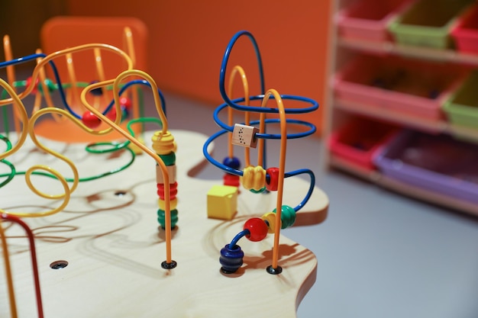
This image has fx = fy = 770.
### Tell which of the wire bead roller coaster at (258, 172) and the orange wire post at (137, 142) is physically bigger.
The wire bead roller coaster

### If you measured straight from the blue bead at (230, 258) to the yellow wooden cube at (222, 202) with a ruler, what would you get?
13.8 cm

### width of the blue bead at (230, 258)?
2.7 cm

### What's the range from the camera to the blue wire loop at (259, 110)?
91.7 cm

### Not the length, the width: how wide is the yellow wooden cube?
4.1 cm

### What's the orange wire post at (137, 142)'s width?
10.0 cm

### I need the width of the blue wire loop at (259, 110).
14.8 cm

